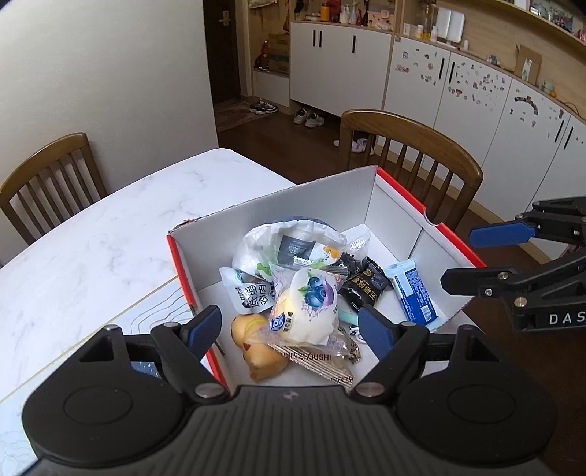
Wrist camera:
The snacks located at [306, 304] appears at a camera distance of 221 millimeters.
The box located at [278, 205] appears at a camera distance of 316 millimeters.
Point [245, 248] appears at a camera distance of 300 millimeters.
